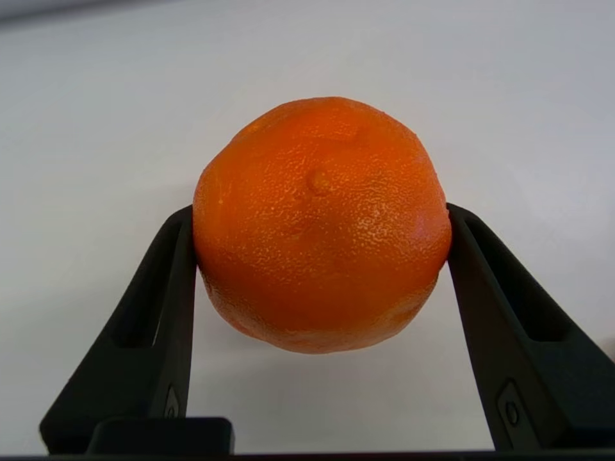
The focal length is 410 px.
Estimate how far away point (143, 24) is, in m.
0.186
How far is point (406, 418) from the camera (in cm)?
17.3
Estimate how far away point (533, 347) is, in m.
0.075
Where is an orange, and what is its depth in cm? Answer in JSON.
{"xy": [323, 225], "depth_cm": 8.6}
